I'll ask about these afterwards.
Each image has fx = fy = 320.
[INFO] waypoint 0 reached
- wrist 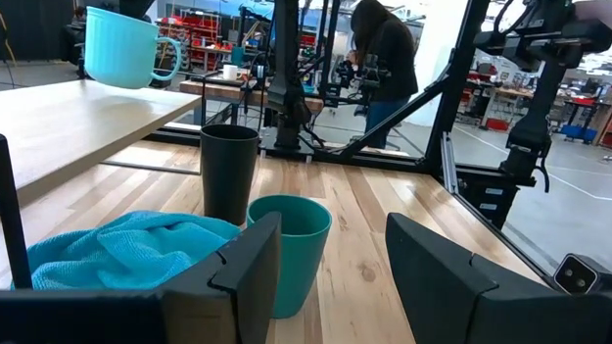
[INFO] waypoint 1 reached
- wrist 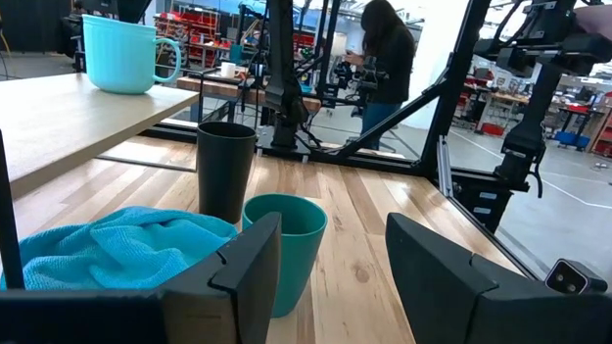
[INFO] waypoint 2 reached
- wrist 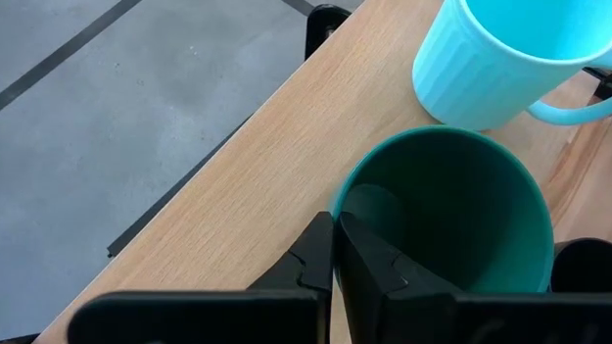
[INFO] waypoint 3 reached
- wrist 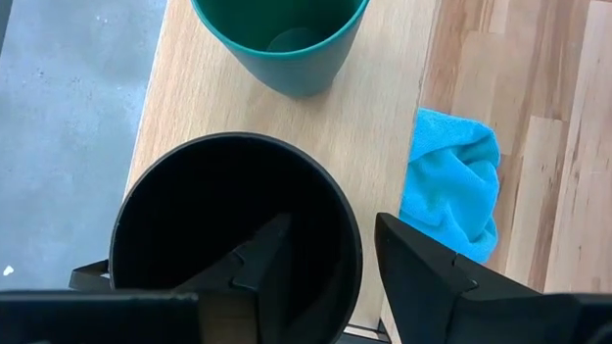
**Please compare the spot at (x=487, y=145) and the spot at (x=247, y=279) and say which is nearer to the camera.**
the spot at (x=247, y=279)

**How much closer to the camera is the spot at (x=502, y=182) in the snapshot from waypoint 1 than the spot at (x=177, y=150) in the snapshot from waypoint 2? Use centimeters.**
33.1 centimeters

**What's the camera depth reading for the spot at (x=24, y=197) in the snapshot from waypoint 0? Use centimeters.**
19.2 centimeters

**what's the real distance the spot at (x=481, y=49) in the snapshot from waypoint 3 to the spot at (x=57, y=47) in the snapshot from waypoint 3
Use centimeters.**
140.7 centimeters

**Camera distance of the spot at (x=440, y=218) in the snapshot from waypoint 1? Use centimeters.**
58.1 centimeters

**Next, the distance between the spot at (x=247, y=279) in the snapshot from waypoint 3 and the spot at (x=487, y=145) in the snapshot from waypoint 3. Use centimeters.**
34.3 centimeters

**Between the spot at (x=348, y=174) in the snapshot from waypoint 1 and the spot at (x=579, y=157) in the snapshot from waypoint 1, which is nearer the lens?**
the spot at (x=348, y=174) in the snapshot from waypoint 1

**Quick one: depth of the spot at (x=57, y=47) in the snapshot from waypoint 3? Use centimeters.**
116.4 centimeters

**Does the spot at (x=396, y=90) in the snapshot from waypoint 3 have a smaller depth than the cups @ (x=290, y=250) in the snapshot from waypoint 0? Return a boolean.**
true

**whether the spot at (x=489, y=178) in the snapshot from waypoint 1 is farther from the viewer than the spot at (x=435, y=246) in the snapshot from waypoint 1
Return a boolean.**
true

